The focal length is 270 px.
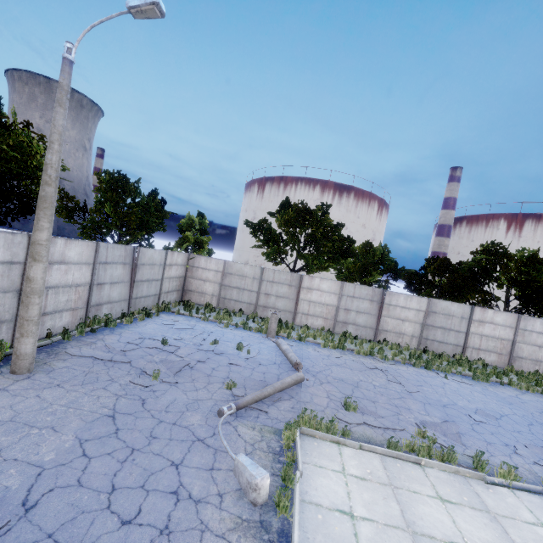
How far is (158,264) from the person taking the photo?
16.6m

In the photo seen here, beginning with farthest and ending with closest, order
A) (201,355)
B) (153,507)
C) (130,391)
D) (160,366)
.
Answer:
(201,355) > (160,366) > (130,391) > (153,507)

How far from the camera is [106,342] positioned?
1061 centimetres

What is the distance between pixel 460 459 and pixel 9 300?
45.2ft

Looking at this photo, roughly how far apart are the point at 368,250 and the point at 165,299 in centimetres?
1873

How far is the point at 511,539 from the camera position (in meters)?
5.04

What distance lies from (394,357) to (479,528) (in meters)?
10.2

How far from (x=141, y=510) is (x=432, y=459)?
6.83m

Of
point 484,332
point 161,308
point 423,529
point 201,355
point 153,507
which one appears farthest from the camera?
point 484,332

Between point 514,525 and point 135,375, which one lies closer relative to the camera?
point 514,525

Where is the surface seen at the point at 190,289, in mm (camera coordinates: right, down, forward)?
(-6179, 1391, 20703)

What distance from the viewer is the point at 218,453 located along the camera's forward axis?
5844 millimetres

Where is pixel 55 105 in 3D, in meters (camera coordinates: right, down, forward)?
(-5.71, -4.39, 7.18)

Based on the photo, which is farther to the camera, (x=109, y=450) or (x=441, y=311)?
(x=441, y=311)

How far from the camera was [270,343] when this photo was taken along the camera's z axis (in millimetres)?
14352

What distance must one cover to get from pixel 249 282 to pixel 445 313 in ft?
45.0

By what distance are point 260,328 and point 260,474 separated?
1127 centimetres

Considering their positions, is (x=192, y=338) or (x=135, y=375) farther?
(x=192, y=338)

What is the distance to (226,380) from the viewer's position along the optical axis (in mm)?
9258

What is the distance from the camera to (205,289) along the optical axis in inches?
809

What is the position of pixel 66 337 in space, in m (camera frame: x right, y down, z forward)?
(-7.59, 2.44, 10.06)

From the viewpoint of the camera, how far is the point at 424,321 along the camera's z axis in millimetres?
18484

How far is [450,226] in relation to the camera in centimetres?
7369
